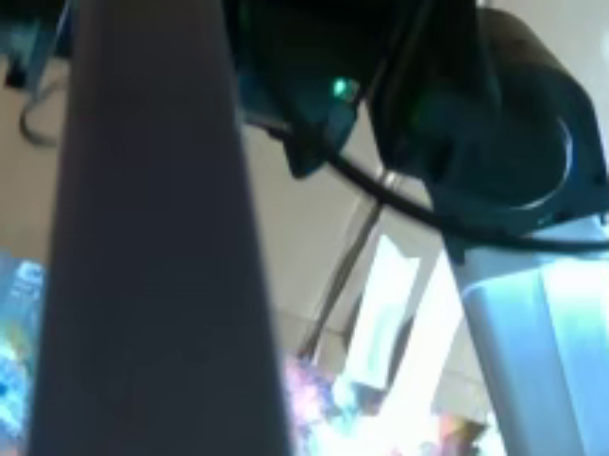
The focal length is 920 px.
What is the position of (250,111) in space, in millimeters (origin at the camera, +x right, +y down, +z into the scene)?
(-19, -40, 318)

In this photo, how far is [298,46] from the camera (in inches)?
11.85

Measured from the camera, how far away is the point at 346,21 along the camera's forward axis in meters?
0.306

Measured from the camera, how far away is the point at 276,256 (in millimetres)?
1031

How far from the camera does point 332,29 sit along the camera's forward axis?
30.4cm

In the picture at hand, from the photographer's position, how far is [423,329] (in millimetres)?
1083

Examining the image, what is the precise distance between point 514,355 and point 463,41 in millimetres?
131

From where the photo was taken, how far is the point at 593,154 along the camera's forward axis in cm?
33.0

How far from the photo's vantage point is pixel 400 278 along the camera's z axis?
1.058m

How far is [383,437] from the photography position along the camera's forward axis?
3.721 ft

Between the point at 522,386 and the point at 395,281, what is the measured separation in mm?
679

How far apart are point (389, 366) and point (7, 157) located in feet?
1.627

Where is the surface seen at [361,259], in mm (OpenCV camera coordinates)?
(58, 34, 1045)

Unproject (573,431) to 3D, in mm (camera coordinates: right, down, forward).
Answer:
(105, 82, 391)

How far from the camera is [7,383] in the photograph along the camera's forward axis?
1.060 metres
